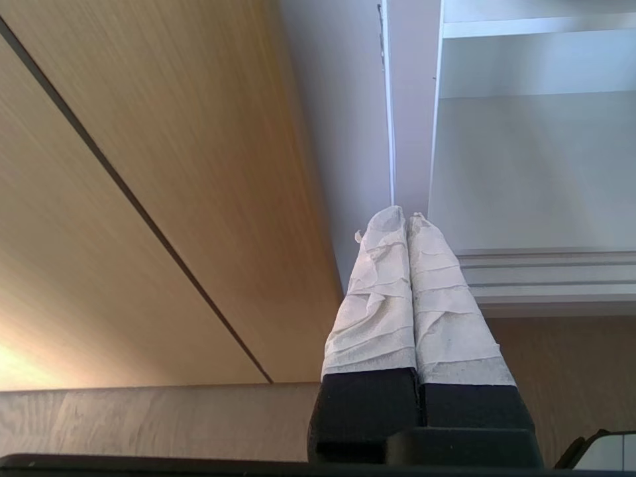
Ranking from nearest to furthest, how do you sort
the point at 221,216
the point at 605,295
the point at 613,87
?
the point at 221,216 < the point at 605,295 < the point at 613,87

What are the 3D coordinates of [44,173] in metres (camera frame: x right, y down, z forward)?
(-0.192, -0.046, 0.326)

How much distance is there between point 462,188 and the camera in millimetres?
870

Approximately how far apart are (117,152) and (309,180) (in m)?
0.13

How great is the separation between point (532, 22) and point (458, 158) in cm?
47.7

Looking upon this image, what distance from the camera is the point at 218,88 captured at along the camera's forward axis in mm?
271

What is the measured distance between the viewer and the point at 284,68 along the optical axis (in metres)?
0.27

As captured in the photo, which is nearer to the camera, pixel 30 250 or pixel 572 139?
pixel 30 250

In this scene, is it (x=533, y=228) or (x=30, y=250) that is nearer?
(x=30, y=250)

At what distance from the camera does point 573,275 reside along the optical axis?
729 millimetres

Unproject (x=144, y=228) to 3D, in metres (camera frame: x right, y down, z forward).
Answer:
(-0.141, -0.008, 0.372)

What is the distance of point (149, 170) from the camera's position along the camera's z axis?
323 millimetres

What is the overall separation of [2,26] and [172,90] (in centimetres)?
8.5

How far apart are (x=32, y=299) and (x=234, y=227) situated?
0.24m

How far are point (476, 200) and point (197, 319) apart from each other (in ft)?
1.96

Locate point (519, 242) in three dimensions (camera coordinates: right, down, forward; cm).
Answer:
(37.9, 0.8, 78.0)

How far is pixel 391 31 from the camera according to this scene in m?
0.36

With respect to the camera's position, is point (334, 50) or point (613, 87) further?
point (613, 87)

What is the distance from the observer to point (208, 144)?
0.30m

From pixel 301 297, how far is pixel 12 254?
25.9cm

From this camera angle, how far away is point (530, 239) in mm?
780

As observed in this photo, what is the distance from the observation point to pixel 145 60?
257 millimetres

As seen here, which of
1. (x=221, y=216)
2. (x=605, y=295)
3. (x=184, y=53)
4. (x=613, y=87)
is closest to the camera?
(x=184, y=53)
